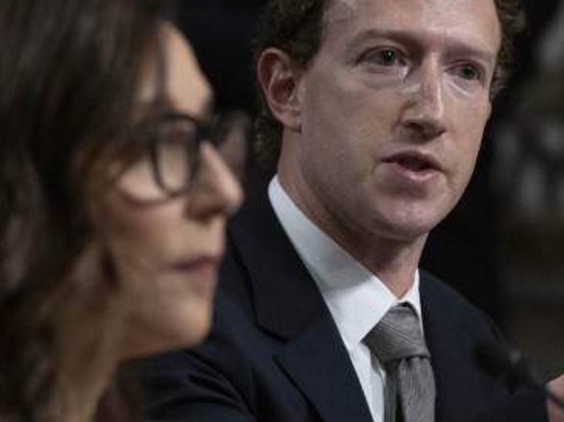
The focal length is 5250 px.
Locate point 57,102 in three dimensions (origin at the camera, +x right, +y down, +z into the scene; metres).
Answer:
(-0.17, -0.09, 4.10)

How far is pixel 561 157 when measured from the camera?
11.3 meters

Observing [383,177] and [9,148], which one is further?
[383,177]

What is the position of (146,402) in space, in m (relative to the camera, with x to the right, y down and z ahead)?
(-0.13, 0.18, 5.03)

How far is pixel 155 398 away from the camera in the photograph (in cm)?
536

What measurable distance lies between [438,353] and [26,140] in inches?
68.6

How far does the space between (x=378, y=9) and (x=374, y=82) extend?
8cm

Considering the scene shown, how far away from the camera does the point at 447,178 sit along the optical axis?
5815 mm

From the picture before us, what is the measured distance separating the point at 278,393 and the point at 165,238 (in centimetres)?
126

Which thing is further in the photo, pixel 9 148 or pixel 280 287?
pixel 280 287

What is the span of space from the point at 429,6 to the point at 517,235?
5.48 m

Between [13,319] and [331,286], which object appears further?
[331,286]

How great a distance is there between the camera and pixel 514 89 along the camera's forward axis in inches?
397

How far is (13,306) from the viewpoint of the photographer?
4092 mm

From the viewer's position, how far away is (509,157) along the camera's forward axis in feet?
36.9

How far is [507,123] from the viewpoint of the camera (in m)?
11.2

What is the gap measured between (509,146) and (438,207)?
5476 mm

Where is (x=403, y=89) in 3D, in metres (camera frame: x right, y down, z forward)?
(0.13, -0.13, 5.80)

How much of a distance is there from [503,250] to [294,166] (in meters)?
5.31

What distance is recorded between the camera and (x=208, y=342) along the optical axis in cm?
548

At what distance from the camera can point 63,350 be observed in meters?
4.14
